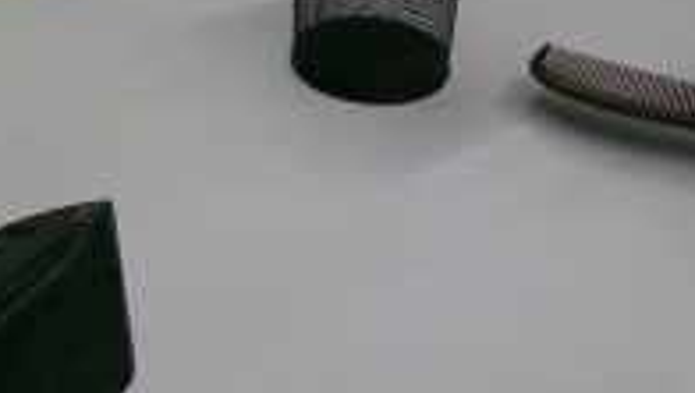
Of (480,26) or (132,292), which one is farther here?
(480,26)

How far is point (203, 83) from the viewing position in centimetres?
38.7

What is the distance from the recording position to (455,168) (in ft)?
1.123

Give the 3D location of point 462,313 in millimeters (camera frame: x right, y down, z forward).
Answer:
(42, 42, 273)

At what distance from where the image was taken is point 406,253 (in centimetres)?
29.7

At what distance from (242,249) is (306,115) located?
9.7cm

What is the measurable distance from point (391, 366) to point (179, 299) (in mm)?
78

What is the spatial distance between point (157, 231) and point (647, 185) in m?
0.212

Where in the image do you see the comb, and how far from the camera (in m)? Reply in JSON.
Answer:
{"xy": [686, 107], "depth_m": 0.348}

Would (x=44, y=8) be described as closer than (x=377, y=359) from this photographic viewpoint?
No

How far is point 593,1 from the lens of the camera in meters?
0.498

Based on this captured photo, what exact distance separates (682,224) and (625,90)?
0.256 ft

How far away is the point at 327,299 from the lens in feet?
0.906

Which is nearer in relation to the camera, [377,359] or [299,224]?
[377,359]

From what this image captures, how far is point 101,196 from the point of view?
31.5cm

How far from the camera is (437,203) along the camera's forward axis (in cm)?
32.2

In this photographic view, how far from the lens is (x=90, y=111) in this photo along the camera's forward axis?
363mm

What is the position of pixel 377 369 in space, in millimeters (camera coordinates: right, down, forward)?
(11, 57, 252)
